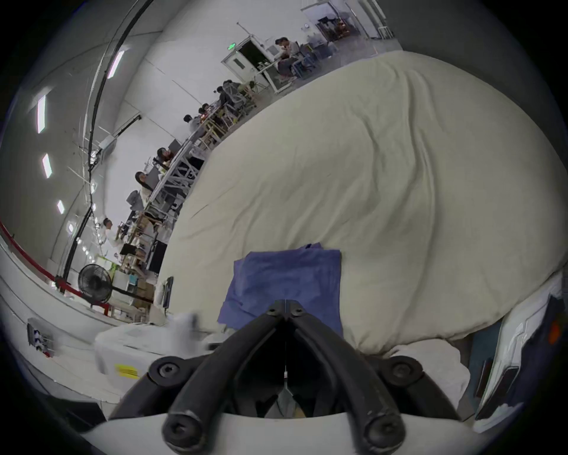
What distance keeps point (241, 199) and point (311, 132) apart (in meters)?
0.35

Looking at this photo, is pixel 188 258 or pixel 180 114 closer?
pixel 188 258

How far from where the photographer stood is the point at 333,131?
1.524 feet

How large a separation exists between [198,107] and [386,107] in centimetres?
811.2

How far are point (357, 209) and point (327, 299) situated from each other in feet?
0.58

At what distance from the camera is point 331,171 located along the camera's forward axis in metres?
0.40

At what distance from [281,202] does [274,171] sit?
0.16 metres

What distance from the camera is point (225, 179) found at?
2.630 feet

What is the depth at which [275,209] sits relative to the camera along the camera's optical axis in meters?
0.45

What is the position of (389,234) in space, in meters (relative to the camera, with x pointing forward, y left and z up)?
(0.248, -0.177, -0.011)

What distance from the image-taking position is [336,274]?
0.893 feet

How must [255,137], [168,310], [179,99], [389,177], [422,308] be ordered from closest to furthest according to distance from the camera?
[422,308]
[389,177]
[168,310]
[255,137]
[179,99]

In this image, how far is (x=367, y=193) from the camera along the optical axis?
12.14 inches

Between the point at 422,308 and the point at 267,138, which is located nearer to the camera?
the point at 422,308

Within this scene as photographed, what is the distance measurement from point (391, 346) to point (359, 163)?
370mm

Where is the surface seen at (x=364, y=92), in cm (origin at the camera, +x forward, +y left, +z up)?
(47.2, -32.1, 53.5)

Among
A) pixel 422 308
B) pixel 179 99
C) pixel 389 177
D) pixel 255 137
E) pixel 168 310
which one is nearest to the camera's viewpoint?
pixel 422 308

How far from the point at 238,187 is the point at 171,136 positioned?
9.20m

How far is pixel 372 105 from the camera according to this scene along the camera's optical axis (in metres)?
0.41

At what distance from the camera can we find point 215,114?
4035 millimetres

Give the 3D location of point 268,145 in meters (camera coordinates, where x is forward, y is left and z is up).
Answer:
(0.685, 0.067, 0.361)

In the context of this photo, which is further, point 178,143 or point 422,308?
point 178,143

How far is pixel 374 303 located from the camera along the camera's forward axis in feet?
0.71
